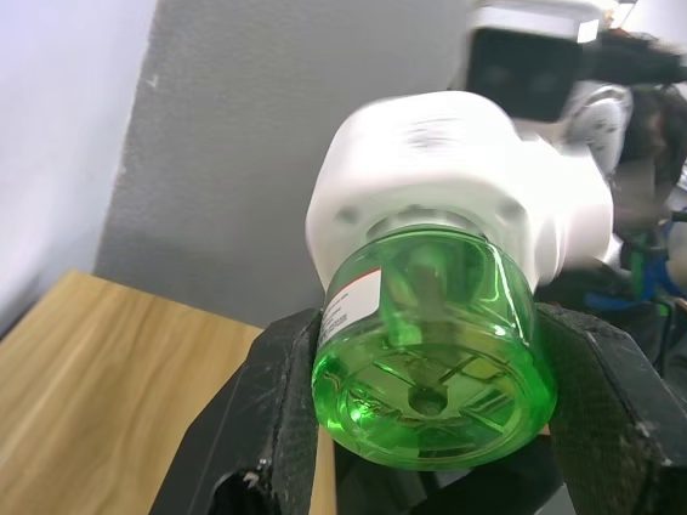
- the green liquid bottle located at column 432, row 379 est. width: 3.7 centimeters.
